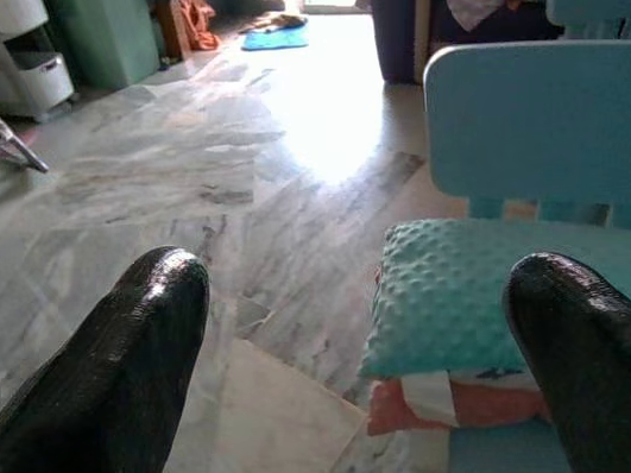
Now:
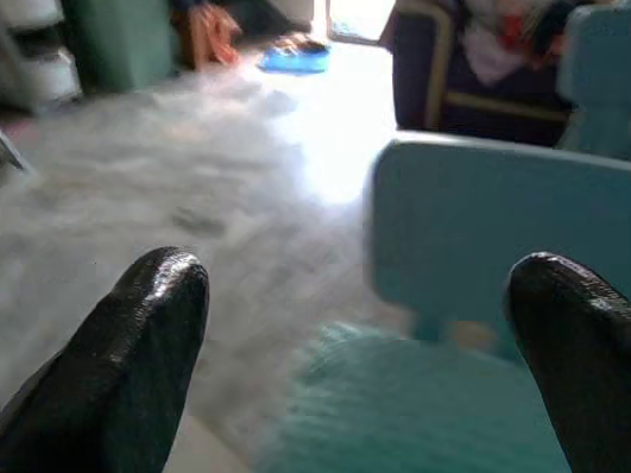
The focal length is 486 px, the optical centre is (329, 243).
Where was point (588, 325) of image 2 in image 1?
on the gripper
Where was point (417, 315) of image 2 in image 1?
[471, 202]
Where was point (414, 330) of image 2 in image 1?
[470, 214]
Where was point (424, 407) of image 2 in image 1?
[502, 256]
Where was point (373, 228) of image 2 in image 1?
[431, 131]
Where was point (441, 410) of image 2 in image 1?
[515, 256]
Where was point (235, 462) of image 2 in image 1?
[313, 383]
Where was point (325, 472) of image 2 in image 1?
[435, 312]
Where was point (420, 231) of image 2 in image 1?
[470, 126]
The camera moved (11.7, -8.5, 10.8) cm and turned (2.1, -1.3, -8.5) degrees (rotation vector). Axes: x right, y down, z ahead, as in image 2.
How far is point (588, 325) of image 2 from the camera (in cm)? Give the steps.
In image 1: it moves with the camera, so can't triangulate
Depth ≈ 7.6 cm
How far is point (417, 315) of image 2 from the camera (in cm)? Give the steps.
In image 1: (471, 202)
Lens distortion: small
Corrected for the turn = (471, 202) rotated by (-2.1, 1.3, 8.5) degrees = (486, 242)
Shift in y = 242 − 315 = -73 px
Pixels from centre = 242 − 243 = -1 px
Depth = (focal length × move down − pixels from centre × move ahead) ÷ shift = (486 × (-8.5) − (-1) × 10.8) ÷ (-73) = (-4131 − (-10.8)) ÷ (-73) = -4120.2 ÷ (-73) = 56.4 cm
